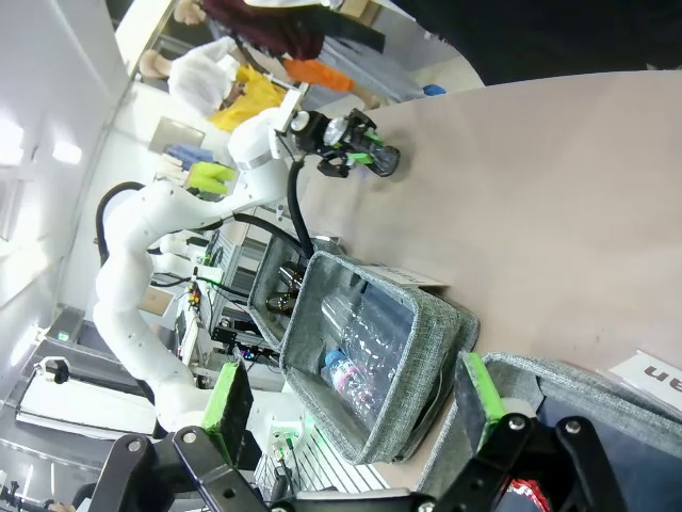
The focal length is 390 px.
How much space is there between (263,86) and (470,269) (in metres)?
2.313

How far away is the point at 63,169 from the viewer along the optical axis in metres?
3.214

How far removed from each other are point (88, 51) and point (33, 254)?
6.734ft

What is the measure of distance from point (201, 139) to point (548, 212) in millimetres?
5504

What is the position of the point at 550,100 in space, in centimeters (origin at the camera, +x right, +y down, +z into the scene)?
(27.3, -21.2, 42.6)

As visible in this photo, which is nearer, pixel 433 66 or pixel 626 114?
pixel 626 114

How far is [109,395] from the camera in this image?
3085 millimetres

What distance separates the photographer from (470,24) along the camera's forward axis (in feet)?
1.581

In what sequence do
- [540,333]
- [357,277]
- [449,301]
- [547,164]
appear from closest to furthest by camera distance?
[540,333]
[547,164]
[449,301]
[357,277]

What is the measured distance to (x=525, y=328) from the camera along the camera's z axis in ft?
1.253

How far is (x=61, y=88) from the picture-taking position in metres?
2.537

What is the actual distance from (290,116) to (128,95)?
5.121m

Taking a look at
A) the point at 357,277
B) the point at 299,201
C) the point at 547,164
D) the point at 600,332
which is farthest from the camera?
the point at 299,201

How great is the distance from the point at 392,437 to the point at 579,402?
0.214m

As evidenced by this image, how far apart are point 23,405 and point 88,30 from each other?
3.551m

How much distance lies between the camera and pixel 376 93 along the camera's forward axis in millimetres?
2041

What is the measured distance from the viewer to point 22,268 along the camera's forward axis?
2.755 meters

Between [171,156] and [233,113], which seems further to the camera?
[171,156]

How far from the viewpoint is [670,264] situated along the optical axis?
25.6 cm

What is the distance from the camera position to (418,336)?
398 millimetres

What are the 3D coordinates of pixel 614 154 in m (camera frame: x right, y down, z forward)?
(0.291, -0.116, 0.331)

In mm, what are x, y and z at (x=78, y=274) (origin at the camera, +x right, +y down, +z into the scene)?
(-3463, 154, 4269)

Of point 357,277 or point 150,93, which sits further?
point 150,93
